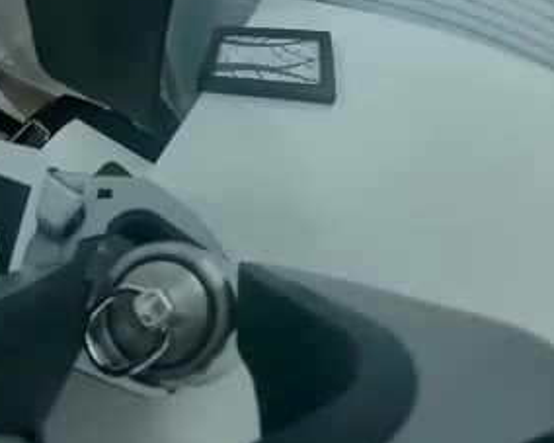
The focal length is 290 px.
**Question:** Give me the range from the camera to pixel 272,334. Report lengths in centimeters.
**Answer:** 9.0 cm

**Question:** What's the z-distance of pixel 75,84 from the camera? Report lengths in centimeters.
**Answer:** 48.8 cm

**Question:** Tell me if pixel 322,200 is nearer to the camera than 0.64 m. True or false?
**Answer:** true

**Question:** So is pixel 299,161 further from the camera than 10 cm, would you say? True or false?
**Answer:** true

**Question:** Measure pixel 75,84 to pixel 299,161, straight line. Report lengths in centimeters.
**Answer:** 54.8 cm

